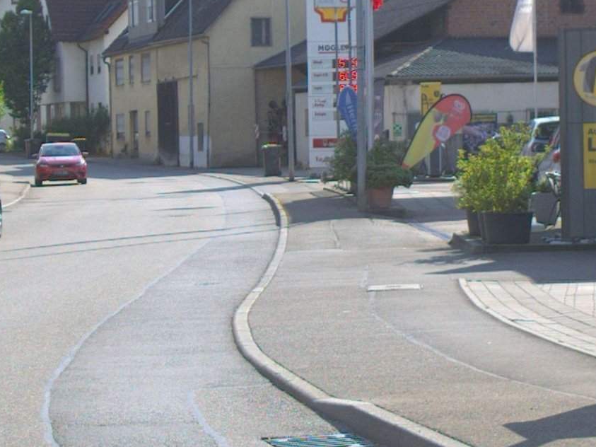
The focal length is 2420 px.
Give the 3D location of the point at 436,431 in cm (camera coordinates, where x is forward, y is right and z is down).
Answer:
(1153, 65, 98)

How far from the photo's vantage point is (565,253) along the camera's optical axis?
90.1 feet

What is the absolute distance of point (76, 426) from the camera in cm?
1279

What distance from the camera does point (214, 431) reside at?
12550 millimetres

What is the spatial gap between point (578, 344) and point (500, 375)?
179cm

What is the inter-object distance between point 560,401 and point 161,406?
93.3 inches

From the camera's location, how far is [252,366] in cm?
1585

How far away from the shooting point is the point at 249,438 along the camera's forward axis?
12.2 meters

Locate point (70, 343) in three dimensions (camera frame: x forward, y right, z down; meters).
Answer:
(17.87, -1.68, 0.88)

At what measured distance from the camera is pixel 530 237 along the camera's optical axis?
2931 centimetres

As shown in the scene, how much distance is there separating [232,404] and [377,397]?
1.03m

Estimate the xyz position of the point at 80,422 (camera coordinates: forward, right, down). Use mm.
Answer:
(12858, -1156, 1052)

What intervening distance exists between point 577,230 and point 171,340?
12.8 m

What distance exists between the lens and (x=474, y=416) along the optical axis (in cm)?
1208

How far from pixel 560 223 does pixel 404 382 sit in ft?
58.3

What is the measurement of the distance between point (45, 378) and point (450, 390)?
9.31 ft

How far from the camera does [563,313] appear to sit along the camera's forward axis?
19.0 meters

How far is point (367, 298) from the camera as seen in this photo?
70.9 feet
